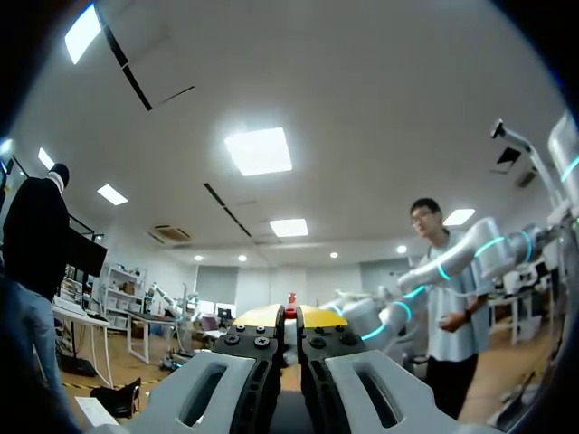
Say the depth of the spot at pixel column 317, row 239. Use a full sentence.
The spot at pixel column 317, row 239 is at a depth of 3.99 m.
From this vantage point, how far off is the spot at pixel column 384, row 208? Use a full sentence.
The distance from the camera to the spot at pixel column 384, row 208 comes out to 2.90 m.
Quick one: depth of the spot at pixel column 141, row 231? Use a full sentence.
The camera sees the spot at pixel column 141, row 231 at a depth of 3.54 m.
